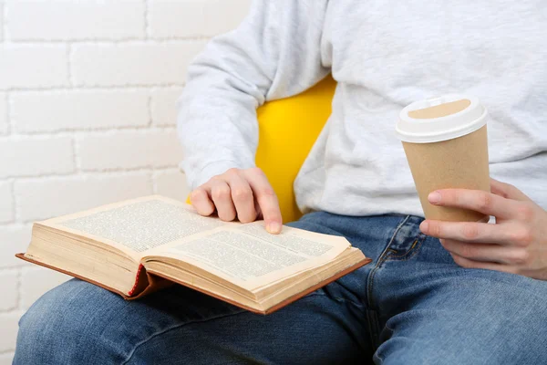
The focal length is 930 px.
the paper coffee cup at (446,150) to the open book at (190,253) straight line (cm) = 25
the open book at (190,253) overall length (cm) = 31
larger of pair the white plastic lid at (440,119) and the brick at (77,192) = brick
the brown leather book cover at (160,284) measured length (cm) = 33
width across the paper coffee cup at (446,150) (cm) = 7
the book page at (256,253) longest dimension (cm) = 19
the brown leather book cover at (160,284) distance to camera (cm) = 89
